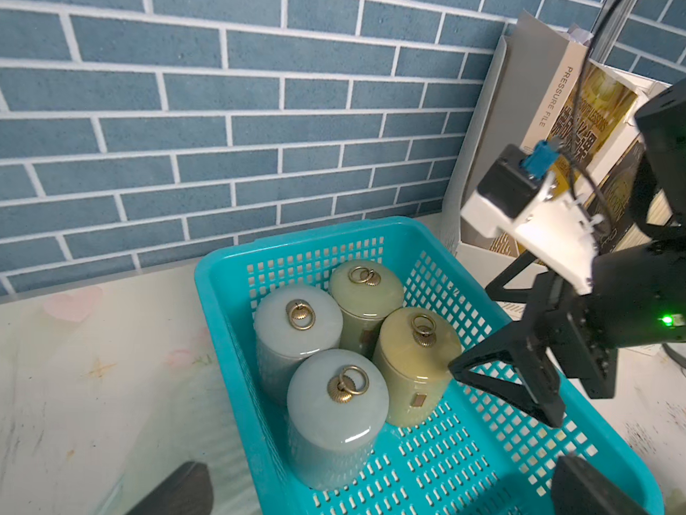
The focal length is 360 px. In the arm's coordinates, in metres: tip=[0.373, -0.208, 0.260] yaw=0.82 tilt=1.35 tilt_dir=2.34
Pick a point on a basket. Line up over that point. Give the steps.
Basket: at (448, 495)
Going straight down, the gripper lands: below the picture
Error right in the picture ~ 0.117 m
Error up in the picture ~ 0.086 m
Picture right, in the arm's axes = (cos(yaw), sin(yaw)) = (cos(0.82), sin(0.82)) = (0.682, 0.731)
Picture up, in the arm's axes = (-sin(yaw), cos(yaw)) = (-0.731, 0.682)
Move = error right * picture right + error up * picture up = 0.117 * (0.682, 0.731) + 0.086 * (-0.731, 0.682) = (0.017, 0.144) m
Goal = tip + move = (0.373, -0.208) + (0.017, 0.144) = (0.390, -0.064) m
Length of the move = sqrt(0.017**2 + 0.144**2) = 0.145 m
Lined up before moving (within 0.02 m)? 0.145 >= 0.02, so no
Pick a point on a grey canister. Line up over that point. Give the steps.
Grey canister: at (336, 387)
Going straight down, the gripper lands: below the picture
Error right in the picture ~ -0.002 m
Error up in the picture ~ 0.115 m
Picture right, in the arm's axes = (cos(yaw), sin(yaw)) = (cos(0.82), sin(0.82)) = (0.682, 0.731)
Picture up, in the arm's axes = (-sin(yaw), cos(yaw)) = (-0.731, 0.682)
Move = error right * picture right + error up * picture up = -0.002 * (0.682, 0.731) + 0.115 * (-0.731, 0.682) = (-0.085, 0.077) m
Goal = tip + move = (0.373, -0.208) + (-0.085, 0.077) = (0.288, -0.131) m
Length of the move = sqrt((-0.085)**2 + 0.077**2) = 0.115 m
Lined up before moving (within 0.02 m)? 0.115 >= 0.02, so no
